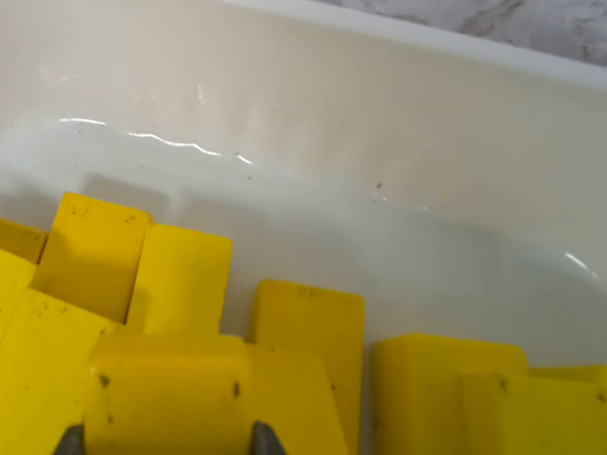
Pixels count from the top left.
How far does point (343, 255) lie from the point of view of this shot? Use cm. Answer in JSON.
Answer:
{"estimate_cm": 16.5}
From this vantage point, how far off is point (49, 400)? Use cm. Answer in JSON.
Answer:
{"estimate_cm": 10.8}
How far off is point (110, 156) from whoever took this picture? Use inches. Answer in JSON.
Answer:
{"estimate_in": 6.1}
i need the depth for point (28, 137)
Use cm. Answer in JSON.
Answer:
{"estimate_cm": 14.6}
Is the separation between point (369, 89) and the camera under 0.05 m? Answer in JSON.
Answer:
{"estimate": false}
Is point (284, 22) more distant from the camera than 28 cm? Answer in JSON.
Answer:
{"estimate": false}
